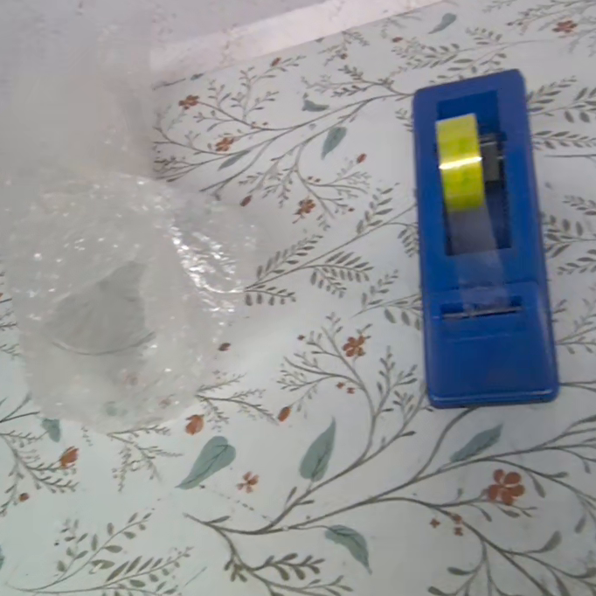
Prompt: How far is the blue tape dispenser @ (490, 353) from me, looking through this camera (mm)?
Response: I'd estimate 252 millimeters.

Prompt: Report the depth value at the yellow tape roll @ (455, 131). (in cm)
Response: Estimated at 27 centimeters.

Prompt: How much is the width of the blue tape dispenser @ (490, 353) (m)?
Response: Best guess: 0.05 meters.

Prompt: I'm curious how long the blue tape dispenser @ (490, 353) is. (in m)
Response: Looks like 0.16 meters.

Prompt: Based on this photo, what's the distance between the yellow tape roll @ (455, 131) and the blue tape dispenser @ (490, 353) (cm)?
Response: approx 10 centimeters

